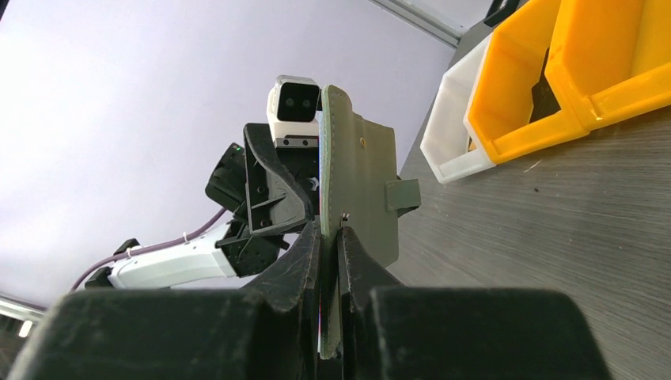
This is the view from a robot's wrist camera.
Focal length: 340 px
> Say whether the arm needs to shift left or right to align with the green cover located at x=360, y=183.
right
